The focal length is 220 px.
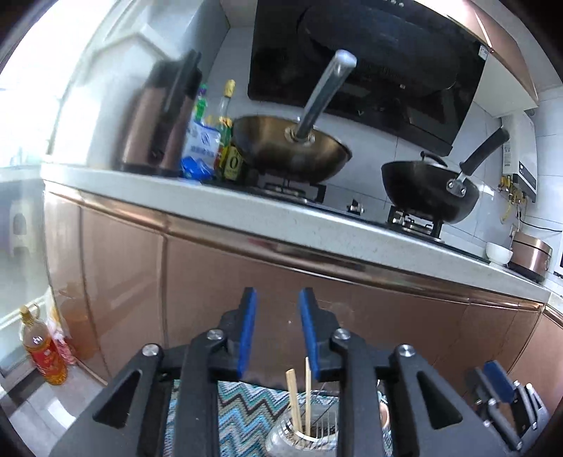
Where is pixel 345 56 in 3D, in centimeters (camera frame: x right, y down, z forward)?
(8.0, -21.9, 18.4)

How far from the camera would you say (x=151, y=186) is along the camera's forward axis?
0.29 m

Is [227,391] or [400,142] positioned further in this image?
[400,142]

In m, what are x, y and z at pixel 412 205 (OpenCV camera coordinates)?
(0.360, -0.083, 0.498)

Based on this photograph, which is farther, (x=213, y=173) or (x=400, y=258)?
(x=213, y=173)

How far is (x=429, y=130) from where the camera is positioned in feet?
2.16

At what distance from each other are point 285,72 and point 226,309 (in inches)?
31.66

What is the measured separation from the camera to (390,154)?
0.78m

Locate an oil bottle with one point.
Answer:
(44, 352)

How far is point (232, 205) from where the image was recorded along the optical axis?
0.28 meters

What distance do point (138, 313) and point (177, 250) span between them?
0.19 meters

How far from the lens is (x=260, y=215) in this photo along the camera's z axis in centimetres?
28.1

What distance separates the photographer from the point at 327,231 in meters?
0.28

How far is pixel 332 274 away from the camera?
0.29m

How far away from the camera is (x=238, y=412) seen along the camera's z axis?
27.4 centimetres

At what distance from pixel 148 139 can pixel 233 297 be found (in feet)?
1.09

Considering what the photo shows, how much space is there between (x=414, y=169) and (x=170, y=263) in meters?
0.56

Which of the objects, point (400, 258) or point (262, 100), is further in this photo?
point (262, 100)
